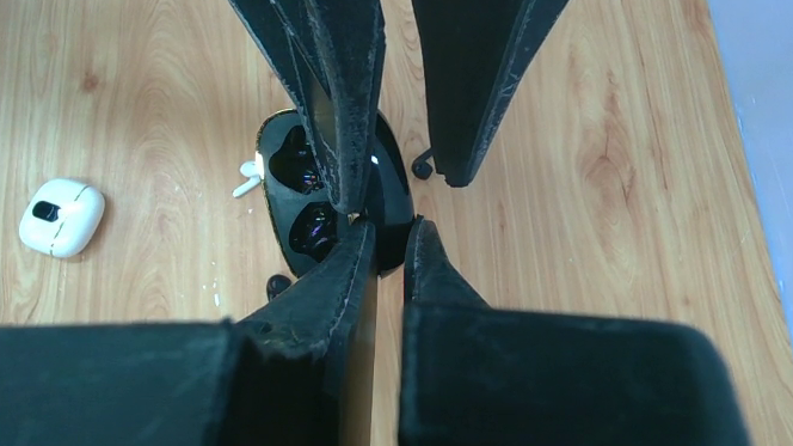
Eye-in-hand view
How broad is the white charging case in centimeters? No need to be exact. Answer: 5
i need the depth for the white charging case
In centimeters, please. No need to be exact. Answer: 35
